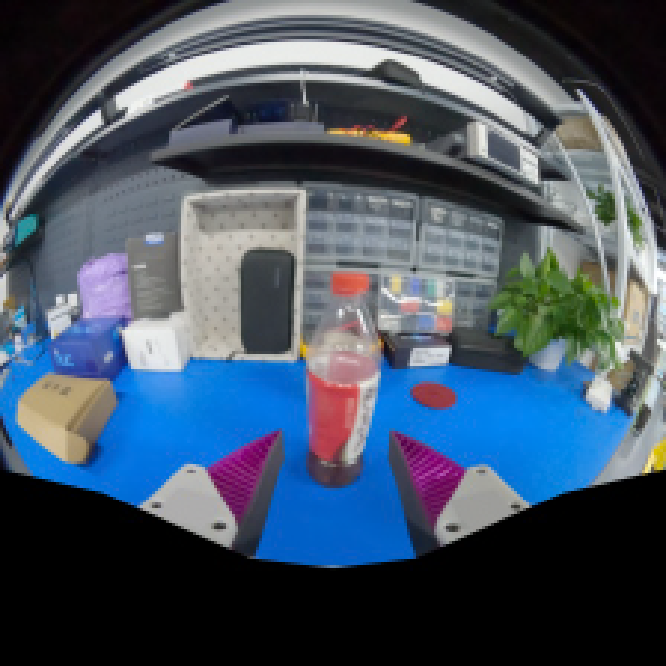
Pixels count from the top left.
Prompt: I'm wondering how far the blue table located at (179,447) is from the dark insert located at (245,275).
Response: In the real scene, the dark insert located at (245,275) and the blue table located at (179,447) are separated by 13.0 inches, point to point.

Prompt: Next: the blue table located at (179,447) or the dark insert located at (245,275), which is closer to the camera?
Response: In this photo, of the blue table located at (179,447) and the dark insert located at (245,275), the one closer to the camera is the blue table.

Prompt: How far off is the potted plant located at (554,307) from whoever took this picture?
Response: Measured from the camera, the potted plant located at (554,307) is 15.6 inches away.

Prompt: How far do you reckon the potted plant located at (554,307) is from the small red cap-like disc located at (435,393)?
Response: Measured in 3D, the distance from the potted plant located at (554,307) to the small red cap-like disc located at (435,393) is 13.0 inches.

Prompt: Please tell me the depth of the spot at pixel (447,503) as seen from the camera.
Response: The z-distance from the camera to the spot at pixel (447,503) is 2.8 inches.

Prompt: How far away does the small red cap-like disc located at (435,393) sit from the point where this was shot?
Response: The z-distance from the camera to the small red cap-like disc located at (435,393) is 17.7 inches.

